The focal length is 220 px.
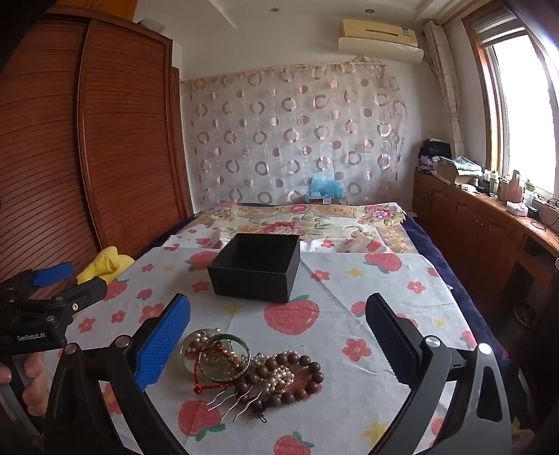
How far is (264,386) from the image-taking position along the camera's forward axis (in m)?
0.18

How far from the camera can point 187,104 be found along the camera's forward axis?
1947 millimetres

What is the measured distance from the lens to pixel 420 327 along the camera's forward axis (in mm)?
235

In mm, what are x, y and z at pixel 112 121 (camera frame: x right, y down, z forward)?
(-819, -563, 709)

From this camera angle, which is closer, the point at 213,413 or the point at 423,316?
the point at 213,413

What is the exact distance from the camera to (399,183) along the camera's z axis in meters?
1.96

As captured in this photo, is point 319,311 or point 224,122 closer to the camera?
point 319,311

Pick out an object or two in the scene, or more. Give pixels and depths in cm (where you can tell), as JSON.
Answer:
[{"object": "brown bead bracelet", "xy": [297, 378]}, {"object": "hair comb", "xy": [234, 406], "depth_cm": 17.1}, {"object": "floral blanket", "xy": [314, 217], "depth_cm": 138.3}, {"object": "cluttered wooden counter", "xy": [489, 217]}, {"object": "open black box", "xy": [259, 268]}, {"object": "metal bangle", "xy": [224, 361]}]

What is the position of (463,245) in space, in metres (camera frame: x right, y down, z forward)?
(1.323, 0.065, 1.110)

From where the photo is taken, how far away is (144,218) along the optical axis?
3.472 feet

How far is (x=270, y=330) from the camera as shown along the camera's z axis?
0.896 ft

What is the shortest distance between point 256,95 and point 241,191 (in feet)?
3.49

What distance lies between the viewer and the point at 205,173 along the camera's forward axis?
2.27m

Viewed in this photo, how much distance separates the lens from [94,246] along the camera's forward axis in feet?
2.37

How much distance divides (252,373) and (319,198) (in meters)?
2.00

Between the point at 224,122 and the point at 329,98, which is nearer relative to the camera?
the point at 329,98

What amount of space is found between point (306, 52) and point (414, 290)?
91.71 inches

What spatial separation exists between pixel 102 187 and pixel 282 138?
1710mm
